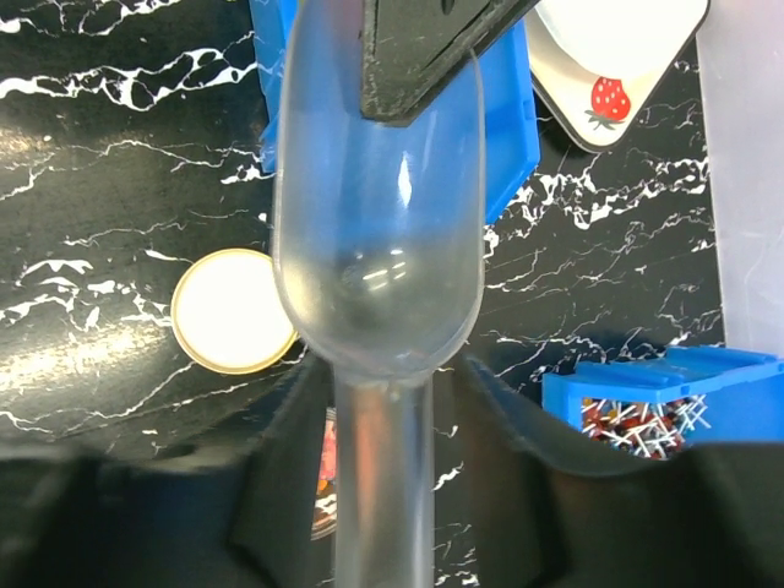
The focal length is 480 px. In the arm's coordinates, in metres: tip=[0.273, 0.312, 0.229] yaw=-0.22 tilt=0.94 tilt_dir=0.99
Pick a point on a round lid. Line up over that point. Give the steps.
Round lid: at (229, 321)
Going straight down, the gripper lands at: (391, 361)
Error right in the image ~ -0.025 m
Error up in the image ~ 0.002 m
Image right, in the arm's axes = (cos(yaw), sin(yaw)) = (cos(-0.22), sin(-0.22)) = (0.976, -0.218)
Image up, in the arm's axes = (-sin(yaw), cos(yaw)) = (0.218, 0.976)
Move = error right * image right + error up * image up = -0.025 * (0.976, -0.218) + 0.002 * (0.218, 0.976) = (-0.024, 0.007) m
Goal = tip + move = (0.273, 0.312) + (-0.024, 0.007) = (0.249, 0.319) m
Distance to move = sqrt((-0.024)**2 + 0.007**2) = 0.025 m
Lined up before moving (within 0.02 m)? 0.025 >= 0.02, so no
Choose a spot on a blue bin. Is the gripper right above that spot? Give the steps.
Blue bin: at (510, 113)
Going straight down, the gripper lands at: (391, 361)
Error right in the image ~ 0.132 m
Error up in the image ~ 0.133 m
Image right, in the arm's axes = (cos(yaw), sin(yaw)) = (cos(-0.22), sin(-0.22)) = (0.976, -0.218)
Image up, in the arm's axes = (-sin(yaw), cos(yaw)) = (0.218, 0.976)
Move = error right * image right + error up * image up = 0.132 * (0.976, -0.218) + 0.133 * (0.218, 0.976) = (0.158, 0.101) m
Goal = tip + move = (0.273, 0.312) + (0.158, 0.101) = (0.431, 0.413) m
Distance to move = sqrt(0.158**2 + 0.101**2) = 0.188 m
Lined up (within 0.02 m)? 0.188 >= 0.02, so no
